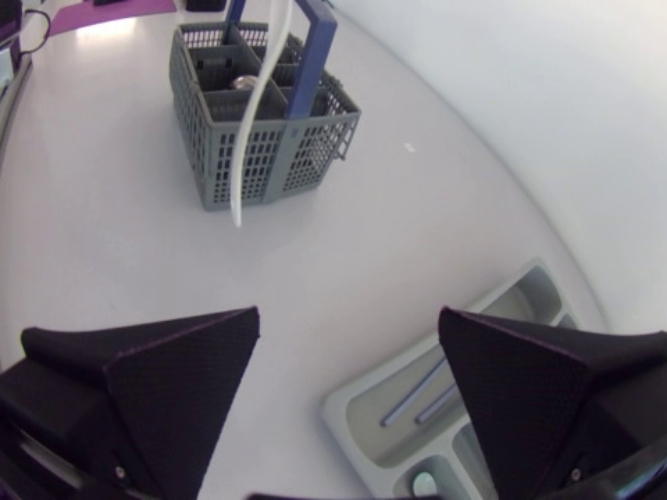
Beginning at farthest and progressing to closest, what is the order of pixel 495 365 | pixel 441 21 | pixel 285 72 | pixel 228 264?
pixel 441 21 > pixel 285 72 > pixel 228 264 > pixel 495 365

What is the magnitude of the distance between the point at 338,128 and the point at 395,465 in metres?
0.306

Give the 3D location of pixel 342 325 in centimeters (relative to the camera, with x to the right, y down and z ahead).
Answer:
(0.8, 7.3, 29.7)

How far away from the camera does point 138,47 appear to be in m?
0.411

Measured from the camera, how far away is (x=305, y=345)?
0.275 metres

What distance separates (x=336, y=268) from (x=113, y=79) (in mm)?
452

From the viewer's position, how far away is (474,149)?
598 millimetres

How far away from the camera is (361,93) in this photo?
1.792 ft

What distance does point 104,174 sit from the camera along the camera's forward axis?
281 mm

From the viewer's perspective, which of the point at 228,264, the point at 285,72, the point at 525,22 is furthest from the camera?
the point at 525,22

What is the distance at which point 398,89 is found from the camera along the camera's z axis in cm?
61.6

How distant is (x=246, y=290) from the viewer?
0.282 meters

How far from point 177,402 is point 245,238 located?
0.842 feet

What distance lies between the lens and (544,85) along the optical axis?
1.586ft

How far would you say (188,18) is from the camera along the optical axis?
0.518 metres

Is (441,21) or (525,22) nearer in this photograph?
(525,22)

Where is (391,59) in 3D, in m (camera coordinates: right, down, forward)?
(0.147, -0.505, 0.718)

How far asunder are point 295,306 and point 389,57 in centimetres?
72.6

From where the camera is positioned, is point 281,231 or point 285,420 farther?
point 281,231

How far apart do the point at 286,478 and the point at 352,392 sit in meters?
0.095

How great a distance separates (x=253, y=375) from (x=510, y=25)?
0.781 meters

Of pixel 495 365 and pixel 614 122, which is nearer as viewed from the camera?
pixel 495 365

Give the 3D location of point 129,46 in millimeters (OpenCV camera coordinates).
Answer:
(-389, -369, 405)
